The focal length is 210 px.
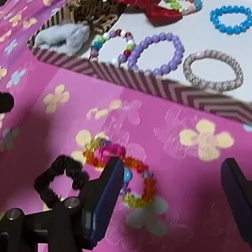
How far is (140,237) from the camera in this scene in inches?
6.02

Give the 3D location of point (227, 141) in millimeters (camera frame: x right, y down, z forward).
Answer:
(86, 14, 164)

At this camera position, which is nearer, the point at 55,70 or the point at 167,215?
the point at 167,215

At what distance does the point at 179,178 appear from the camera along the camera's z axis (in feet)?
0.541

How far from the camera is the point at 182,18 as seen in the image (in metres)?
0.252

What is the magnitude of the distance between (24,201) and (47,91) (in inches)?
5.62

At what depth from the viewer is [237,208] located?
80 millimetres

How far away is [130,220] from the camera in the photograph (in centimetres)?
16.2

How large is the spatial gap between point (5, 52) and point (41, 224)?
421mm

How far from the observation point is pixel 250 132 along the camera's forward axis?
0.160 m

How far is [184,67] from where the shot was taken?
0.206 m

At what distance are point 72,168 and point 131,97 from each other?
0.095m

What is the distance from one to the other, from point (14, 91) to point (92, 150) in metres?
0.190

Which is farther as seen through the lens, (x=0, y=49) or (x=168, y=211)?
(x=0, y=49)

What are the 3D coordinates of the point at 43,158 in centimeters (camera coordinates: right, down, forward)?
(-9.3, 3.6, 21.9)

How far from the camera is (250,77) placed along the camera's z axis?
0.182 m

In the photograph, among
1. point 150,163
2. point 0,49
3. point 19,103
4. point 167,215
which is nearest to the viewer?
point 167,215
